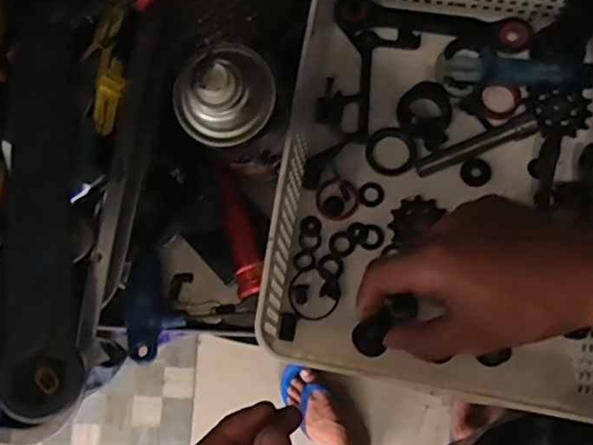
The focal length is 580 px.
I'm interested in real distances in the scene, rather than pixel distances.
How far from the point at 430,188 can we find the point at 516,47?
14.5 centimetres

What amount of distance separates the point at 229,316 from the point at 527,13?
35.5 cm

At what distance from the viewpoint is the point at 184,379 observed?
4.312ft

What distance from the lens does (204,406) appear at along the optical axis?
1.303m

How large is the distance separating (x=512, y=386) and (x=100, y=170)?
340 mm

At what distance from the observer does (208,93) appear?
1.061 ft

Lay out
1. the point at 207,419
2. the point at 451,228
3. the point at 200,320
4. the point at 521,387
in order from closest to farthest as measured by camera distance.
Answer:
the point at 451,228
the point at 521,387
the point at 200,320
the point at 207,419

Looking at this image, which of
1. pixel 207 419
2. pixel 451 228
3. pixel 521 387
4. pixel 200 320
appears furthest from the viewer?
pixel 207 419

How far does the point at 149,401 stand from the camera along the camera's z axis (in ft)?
4.277

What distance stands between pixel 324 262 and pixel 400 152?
0.110 meters

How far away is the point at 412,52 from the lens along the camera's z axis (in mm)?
502

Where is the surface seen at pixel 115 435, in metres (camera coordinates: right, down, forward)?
(-0.402, 0.471, 1.292)

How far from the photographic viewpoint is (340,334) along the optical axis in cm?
44.5

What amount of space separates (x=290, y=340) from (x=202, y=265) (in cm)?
10.5

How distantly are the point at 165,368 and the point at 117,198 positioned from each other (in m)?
0.983

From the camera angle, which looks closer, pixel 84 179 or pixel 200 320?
pixel 84 179

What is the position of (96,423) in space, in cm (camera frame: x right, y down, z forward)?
(-44.7, 44.8, 130.1)

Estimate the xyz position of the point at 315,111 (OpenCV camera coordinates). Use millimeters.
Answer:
(15, -92, 484)

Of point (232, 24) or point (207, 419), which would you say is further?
point (207, 419)

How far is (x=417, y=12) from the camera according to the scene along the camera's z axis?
504 millimetres

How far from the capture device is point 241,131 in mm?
351

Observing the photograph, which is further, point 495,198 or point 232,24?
point 232,24

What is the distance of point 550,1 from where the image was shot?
0.468 m
